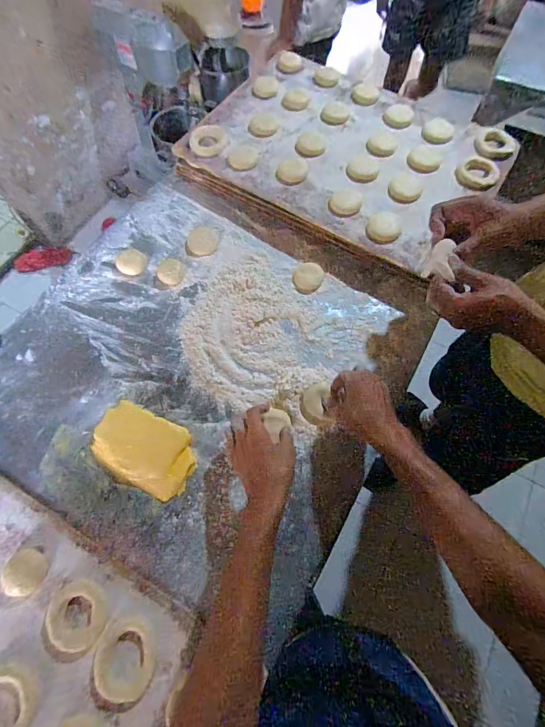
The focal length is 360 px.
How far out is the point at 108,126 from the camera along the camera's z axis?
1.735 metres

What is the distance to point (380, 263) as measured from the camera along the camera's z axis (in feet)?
2.090

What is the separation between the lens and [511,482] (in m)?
1.331

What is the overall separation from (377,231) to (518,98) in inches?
50.17

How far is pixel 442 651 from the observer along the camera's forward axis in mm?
381

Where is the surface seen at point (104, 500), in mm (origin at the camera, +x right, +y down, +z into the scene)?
(-241, 196, 510)

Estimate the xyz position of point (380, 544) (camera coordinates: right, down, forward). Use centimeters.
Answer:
(14.1, 23.6, 46.3)

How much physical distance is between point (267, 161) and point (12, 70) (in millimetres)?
1398

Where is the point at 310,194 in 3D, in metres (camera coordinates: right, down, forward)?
(0.073, -0.327, 0.688)

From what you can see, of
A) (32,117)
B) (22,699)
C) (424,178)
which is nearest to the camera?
(22,699)

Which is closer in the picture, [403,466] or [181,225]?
[403,466]

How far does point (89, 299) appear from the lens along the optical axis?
650mm

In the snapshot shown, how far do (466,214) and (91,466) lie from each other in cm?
65.7

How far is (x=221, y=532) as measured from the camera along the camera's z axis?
0.497 meters

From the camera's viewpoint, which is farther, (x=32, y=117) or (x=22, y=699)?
(x=32, y=117)

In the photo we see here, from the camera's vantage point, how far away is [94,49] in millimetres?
1534

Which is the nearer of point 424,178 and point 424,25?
point 424,178

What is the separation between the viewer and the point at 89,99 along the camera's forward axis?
1.648 m

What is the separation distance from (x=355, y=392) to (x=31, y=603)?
516 mm

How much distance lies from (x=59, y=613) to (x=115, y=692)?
0.373ft

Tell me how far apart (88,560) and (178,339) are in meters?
0.346

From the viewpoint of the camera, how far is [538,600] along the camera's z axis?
353 millimetres

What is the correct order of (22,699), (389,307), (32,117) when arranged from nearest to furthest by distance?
1. (22,699)
2. (389,307)
3. (32,117)
